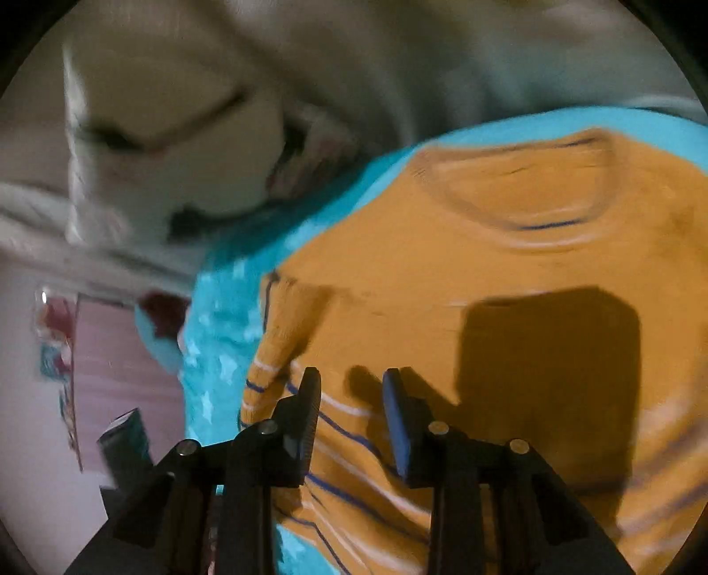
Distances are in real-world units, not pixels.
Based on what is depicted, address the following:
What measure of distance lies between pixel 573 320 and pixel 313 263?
18.9cm

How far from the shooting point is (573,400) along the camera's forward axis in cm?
9.1

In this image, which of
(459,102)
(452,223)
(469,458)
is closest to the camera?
(469,458)

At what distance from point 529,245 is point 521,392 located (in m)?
0.076

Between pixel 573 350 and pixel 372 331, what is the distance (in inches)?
4.85

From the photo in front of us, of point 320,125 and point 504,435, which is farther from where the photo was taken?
point 320,125

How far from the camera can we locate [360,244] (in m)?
0.195

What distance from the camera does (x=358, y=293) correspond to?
0.619ft

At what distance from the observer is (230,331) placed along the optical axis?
0.340 meters

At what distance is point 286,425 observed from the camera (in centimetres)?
8.0

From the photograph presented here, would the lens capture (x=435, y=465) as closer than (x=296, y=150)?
Yes

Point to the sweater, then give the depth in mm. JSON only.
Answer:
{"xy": [486, 288], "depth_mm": 132}

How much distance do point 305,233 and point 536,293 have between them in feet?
0.720

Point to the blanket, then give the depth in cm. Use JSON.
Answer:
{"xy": [221, 354], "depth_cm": 36.2}

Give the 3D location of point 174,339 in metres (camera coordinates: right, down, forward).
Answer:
(-0.818, 0.168, 1.068)

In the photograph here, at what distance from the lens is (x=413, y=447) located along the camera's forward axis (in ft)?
0.233

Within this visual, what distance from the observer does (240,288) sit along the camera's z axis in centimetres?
35.3

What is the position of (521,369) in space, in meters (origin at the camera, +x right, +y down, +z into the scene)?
(0.086, 0.033, 0.114)

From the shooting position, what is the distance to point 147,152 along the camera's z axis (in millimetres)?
127
